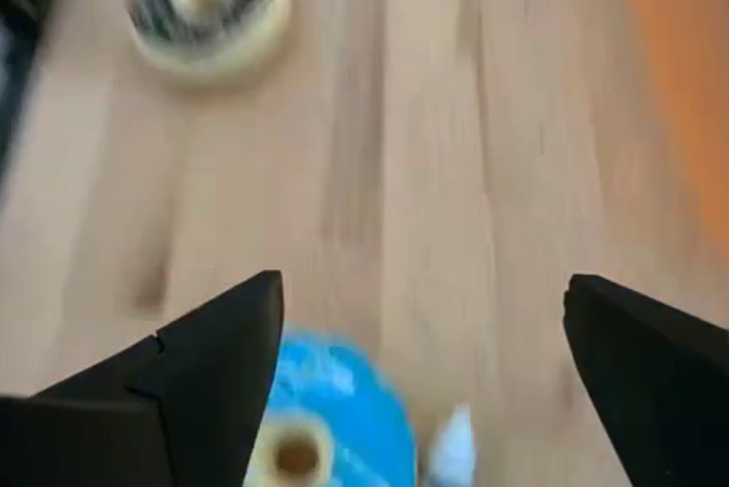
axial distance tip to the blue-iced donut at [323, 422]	38 mm
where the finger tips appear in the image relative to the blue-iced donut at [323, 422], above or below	above
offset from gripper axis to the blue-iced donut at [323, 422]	left 27 mm, then down 73 mm
